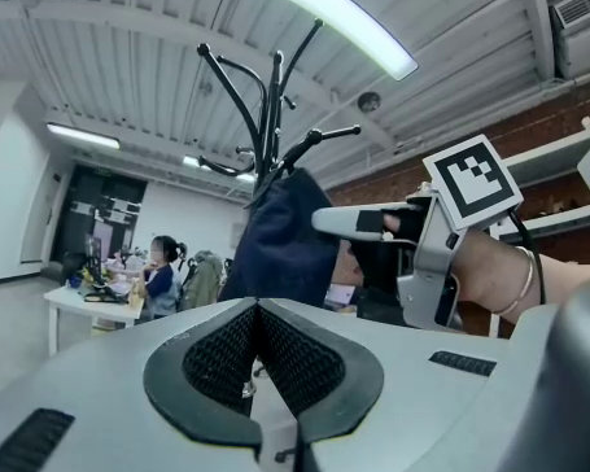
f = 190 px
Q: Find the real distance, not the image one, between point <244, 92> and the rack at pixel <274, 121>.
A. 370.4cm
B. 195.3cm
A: B
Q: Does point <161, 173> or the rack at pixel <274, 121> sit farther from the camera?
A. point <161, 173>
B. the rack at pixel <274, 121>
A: A
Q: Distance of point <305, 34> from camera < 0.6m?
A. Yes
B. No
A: B
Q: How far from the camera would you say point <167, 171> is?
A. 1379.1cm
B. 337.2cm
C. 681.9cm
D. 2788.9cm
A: B
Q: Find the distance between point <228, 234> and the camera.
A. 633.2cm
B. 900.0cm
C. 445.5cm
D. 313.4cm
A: C
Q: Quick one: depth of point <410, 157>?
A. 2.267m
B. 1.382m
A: A
